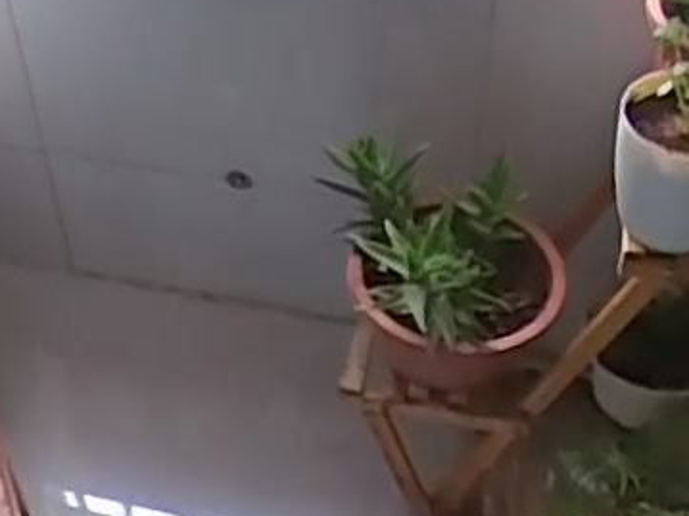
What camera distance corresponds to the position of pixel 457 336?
123.4cm

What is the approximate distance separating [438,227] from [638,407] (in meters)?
0.510

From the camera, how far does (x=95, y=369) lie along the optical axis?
1819 millimetres

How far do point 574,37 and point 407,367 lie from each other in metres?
0.425

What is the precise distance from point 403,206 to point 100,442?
795 millimetres

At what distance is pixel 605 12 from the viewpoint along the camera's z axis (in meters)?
1.425

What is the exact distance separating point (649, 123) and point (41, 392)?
3.339 feet

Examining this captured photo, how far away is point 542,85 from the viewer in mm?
1390

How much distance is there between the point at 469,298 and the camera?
48.21 inches

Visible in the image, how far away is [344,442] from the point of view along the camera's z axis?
5.931 feet

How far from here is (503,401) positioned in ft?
4.626

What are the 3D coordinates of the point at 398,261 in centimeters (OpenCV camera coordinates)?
(5.4, 0.4, 123.0)

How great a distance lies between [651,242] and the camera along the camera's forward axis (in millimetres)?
1146

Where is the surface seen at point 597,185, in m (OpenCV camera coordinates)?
(0.300, -0.088, 1.462)

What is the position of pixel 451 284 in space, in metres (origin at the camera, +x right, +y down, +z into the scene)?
(0.105, 0.026, 1.200)

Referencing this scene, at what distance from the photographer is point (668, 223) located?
111.7 centimetres
